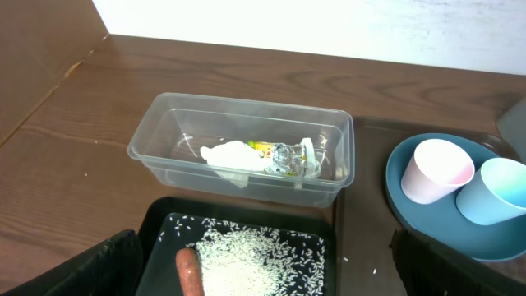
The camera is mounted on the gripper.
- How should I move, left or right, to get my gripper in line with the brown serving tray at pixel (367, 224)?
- right
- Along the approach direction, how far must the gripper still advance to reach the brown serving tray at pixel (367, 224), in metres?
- 0.239 m
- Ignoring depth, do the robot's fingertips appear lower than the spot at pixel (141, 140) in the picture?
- yes
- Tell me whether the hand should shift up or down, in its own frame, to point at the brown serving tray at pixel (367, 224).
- down
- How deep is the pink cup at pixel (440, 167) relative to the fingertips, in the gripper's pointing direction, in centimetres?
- 25.9 cm
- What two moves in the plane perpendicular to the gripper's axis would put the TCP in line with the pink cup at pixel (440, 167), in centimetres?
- right 25.2 cm / down 11.9 cm
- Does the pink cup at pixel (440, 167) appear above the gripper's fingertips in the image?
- yes
